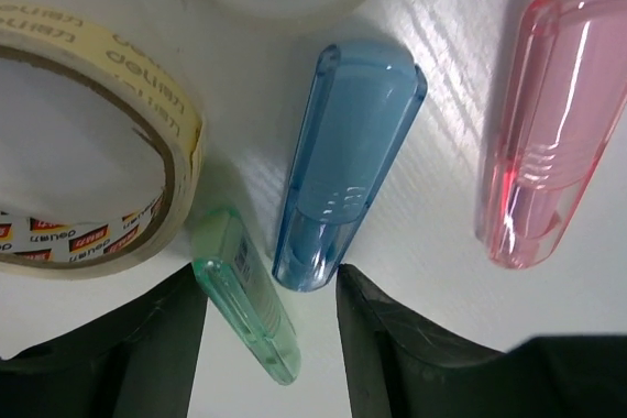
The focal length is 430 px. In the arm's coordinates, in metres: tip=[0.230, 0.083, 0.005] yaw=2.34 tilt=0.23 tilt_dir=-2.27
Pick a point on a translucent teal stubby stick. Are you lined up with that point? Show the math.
Translucent teal stubby stick: pixel (229, 267)
Spot straight below the gripper: (269, 270)
Gap right in the picture: about -0.009 m
Gap up in the picture: about 0.021 m
Picture right, in the arm's axes = (cos(yaw), sin(yaw)) = (cos(2.34), sin(2.34)) = (-0.696, 0.718)
Picture up, in the arm's axes = (-sin(yaw), cos(yaw)) = (-0.718, -0.696)
Move = gap right * picture right + gap up * picture up = -0.009 * (-0.696, 0.718) + 0.021 * (-0.718, -0.696) = (-0.009, -0.021) m
Goal = tip + move = (0.230, 0.083) + (-0.009, -0.021) = (0.221, 0.062) m
Length of the move = sqrt((-0.009)^2 + (-0.021)^2) = 0.023 m
Lined up (within 0.02 m)? 0.023 >= 0.02, so no
